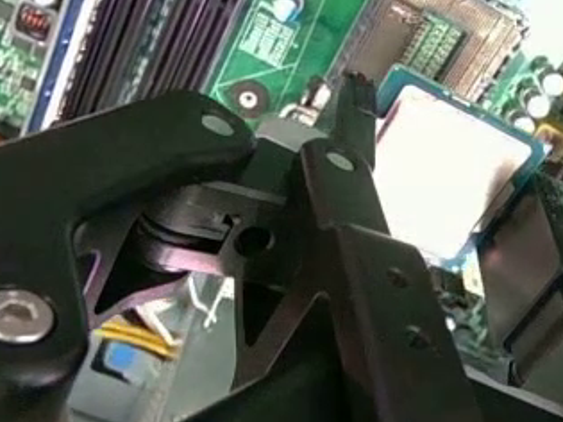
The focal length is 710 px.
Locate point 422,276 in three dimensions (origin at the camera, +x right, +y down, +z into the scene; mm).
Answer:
(18, 8, 90)

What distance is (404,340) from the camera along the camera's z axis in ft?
0.254

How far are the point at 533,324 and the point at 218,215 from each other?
0.060 metres

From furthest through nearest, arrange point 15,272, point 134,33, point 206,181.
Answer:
point 134,33 → point 206,181 → point 15,272

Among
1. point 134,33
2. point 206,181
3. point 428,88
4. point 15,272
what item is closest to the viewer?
point 15,272

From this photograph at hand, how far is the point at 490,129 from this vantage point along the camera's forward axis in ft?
0.457

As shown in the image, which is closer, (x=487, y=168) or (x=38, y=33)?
(x=487, y=168)

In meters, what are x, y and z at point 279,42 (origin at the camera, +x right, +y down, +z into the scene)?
(0.000, -0.046, 0.196)

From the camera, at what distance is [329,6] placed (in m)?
0.190

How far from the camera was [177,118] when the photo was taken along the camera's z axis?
0.107m

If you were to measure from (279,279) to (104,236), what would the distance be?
0.030m

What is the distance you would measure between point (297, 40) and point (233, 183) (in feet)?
0.323

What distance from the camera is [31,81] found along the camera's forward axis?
0.692 feet

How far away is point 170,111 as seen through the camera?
107 mm

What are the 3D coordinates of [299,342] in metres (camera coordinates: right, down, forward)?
(0.002, 0.017, 0.092)

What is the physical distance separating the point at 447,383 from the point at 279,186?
47 mm

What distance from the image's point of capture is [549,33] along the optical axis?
186 millimetres

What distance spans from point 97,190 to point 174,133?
0.062ft

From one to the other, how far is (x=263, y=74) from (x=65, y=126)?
11.1cm

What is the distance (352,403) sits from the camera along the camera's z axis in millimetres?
74

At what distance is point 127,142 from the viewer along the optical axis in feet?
0.321

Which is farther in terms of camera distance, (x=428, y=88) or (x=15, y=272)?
(x=428, y=88)

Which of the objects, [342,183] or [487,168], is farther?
[487,168]
